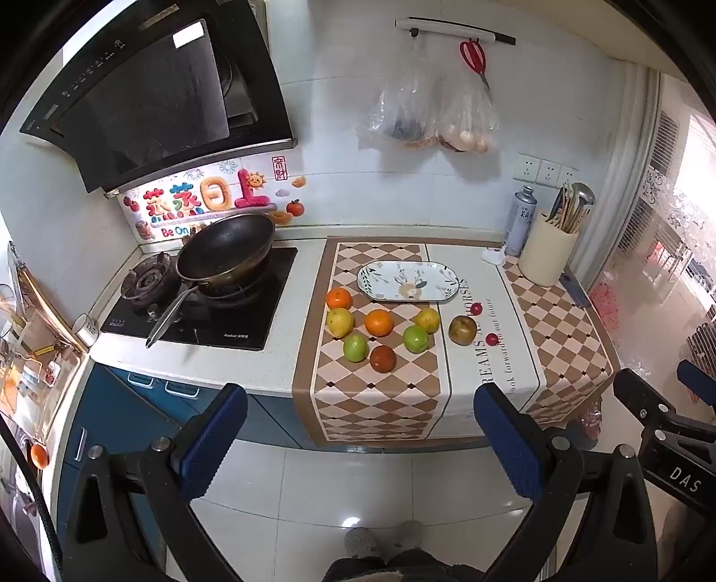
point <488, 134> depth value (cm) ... 55
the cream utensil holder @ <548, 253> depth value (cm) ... 66
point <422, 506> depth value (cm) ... 94
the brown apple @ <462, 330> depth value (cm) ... 58
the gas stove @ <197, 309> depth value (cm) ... 71
